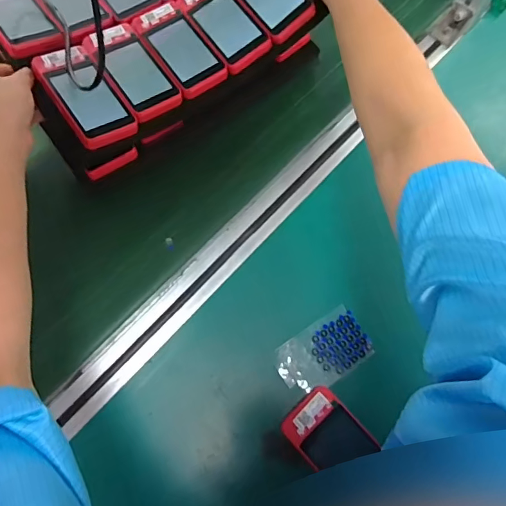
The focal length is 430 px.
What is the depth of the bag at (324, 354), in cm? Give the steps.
Edge pixels: (282, 379), (361, 325)
Actual size ≈ 10.3 cm
Apparent size = √((361 - 282)² + (379 - 325)²) = 96 px
Distance from the camera = focal length · actual size / apparent size = 430 · 10.3 / 96 = 46.1 cm
